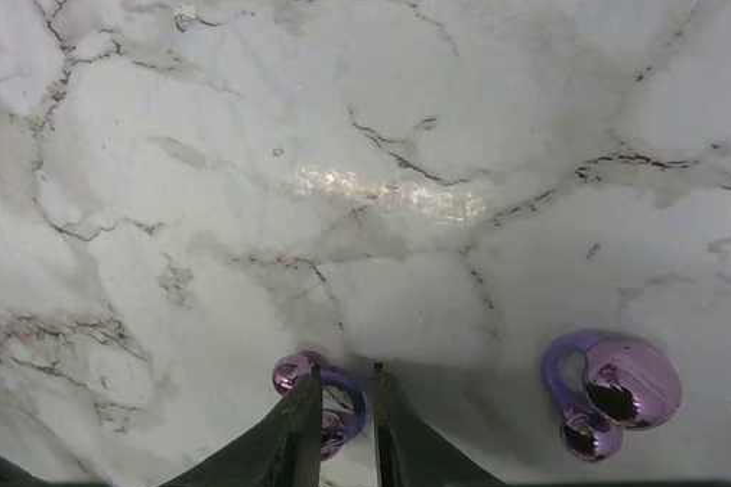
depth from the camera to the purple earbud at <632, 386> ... 106 millimeters.
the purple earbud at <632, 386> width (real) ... 24 millimeters.
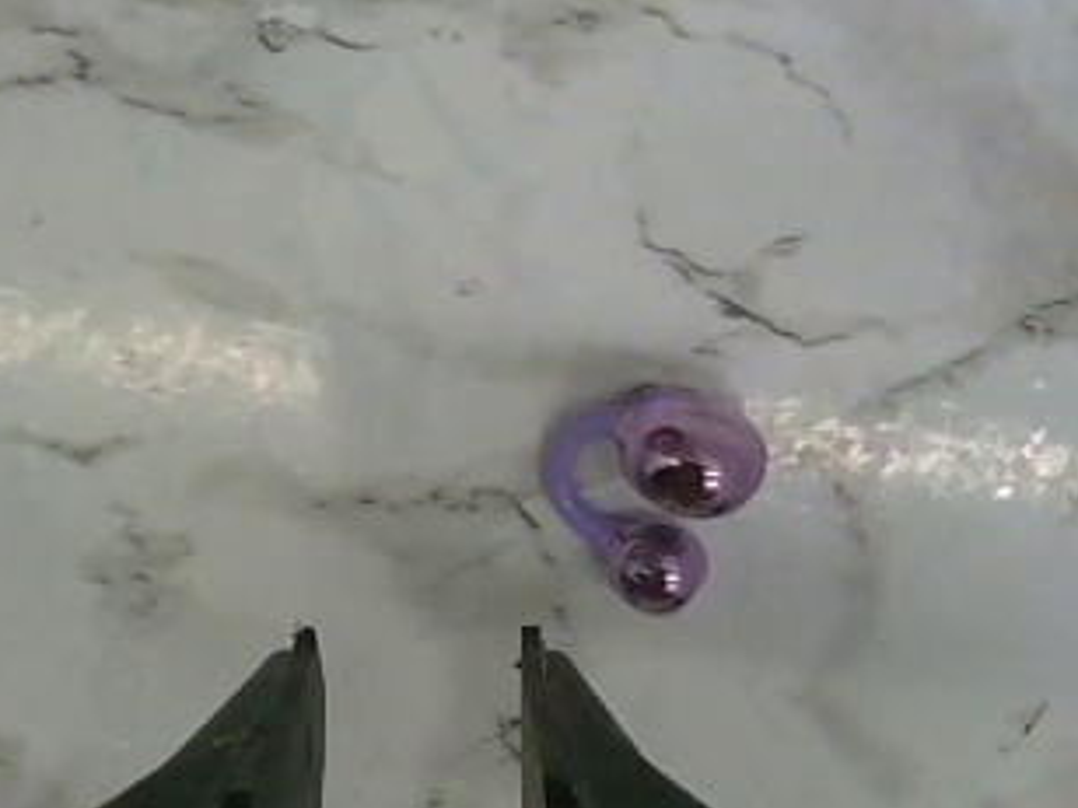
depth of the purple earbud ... 178 millimeters.
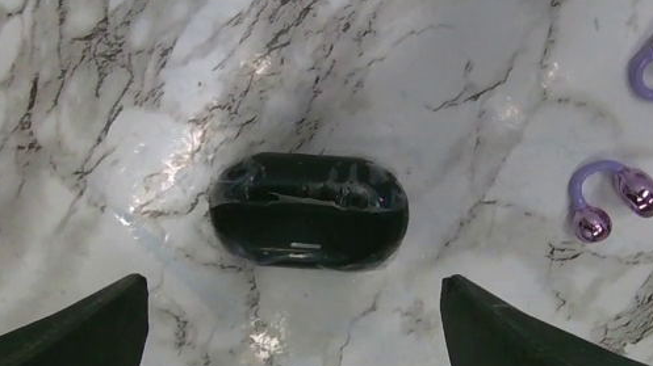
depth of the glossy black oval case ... 163 millimeters.
